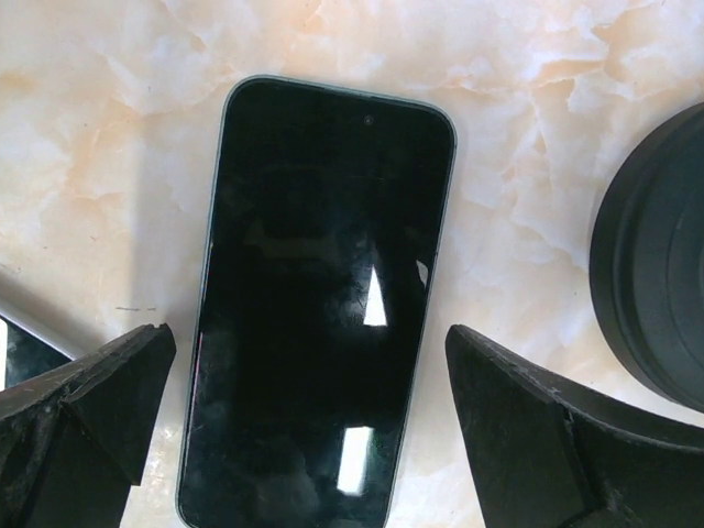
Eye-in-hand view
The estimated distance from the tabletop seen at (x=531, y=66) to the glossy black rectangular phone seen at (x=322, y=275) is 9.8 centimeters.
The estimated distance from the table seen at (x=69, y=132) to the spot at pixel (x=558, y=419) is 15.0 centimeters.
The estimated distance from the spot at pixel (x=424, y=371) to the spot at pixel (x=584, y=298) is 6.2 centimeters.
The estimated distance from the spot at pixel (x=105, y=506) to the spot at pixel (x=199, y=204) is 8.8 centimeters.
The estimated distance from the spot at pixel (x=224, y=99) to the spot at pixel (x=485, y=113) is 8.5 centimeters.
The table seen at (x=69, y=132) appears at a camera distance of 14.0 centimeters.
